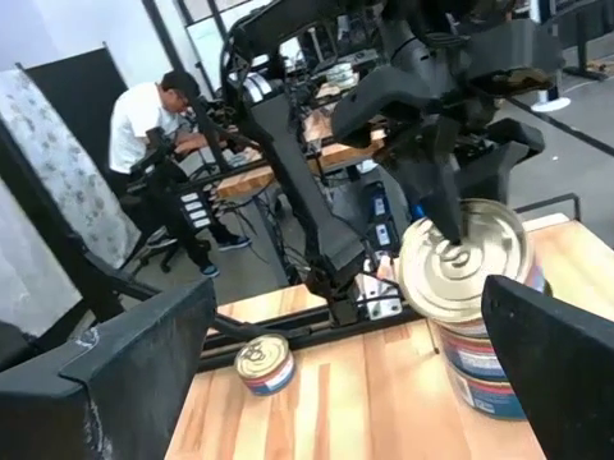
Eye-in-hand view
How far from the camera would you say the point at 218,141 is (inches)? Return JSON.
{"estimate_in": 69.1}

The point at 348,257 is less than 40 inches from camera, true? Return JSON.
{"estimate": true}

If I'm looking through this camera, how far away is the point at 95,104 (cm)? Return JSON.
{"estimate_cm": 374.5}

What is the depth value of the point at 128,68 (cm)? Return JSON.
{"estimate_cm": 390.4}

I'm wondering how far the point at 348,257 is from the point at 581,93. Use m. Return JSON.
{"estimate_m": 4.005}

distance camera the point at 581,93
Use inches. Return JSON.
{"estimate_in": 140.9}

